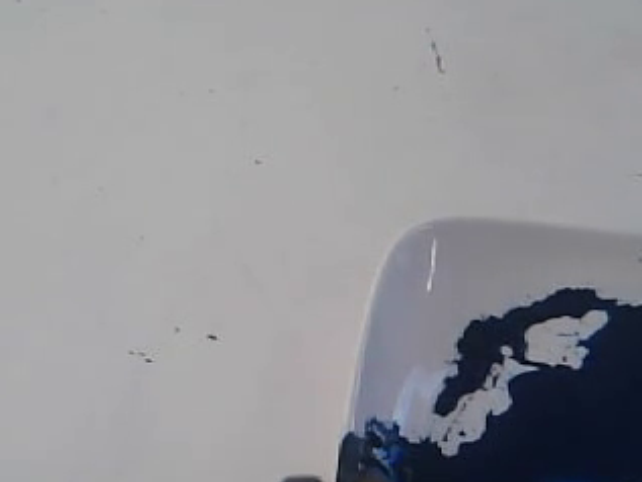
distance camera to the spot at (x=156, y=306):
33.6cm
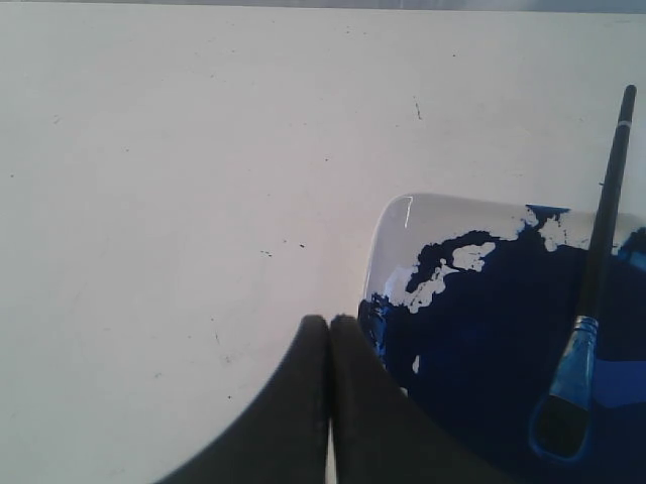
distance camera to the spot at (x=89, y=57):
53.2cm
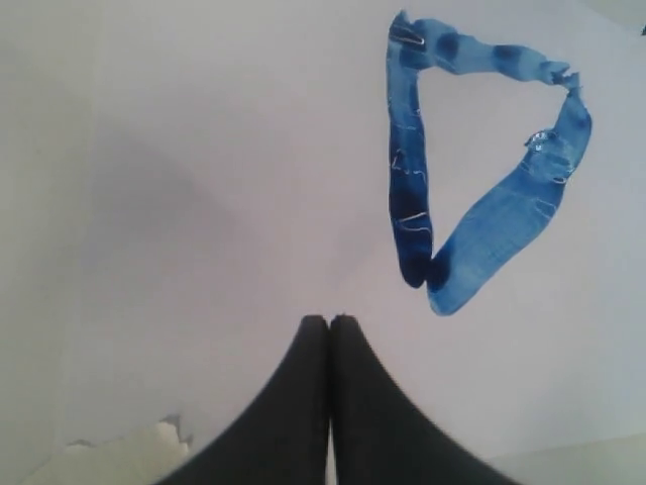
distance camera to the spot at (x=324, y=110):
17.4cm
